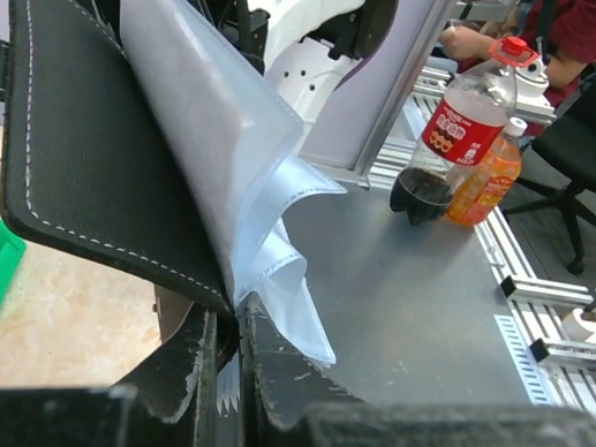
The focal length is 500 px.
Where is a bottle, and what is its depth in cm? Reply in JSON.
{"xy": [484, 189], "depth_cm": 86.0}
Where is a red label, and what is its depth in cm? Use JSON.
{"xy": [457, 137], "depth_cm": 76.7}
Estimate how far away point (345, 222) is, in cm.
86.9
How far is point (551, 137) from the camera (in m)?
2.218
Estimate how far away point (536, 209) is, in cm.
242.4
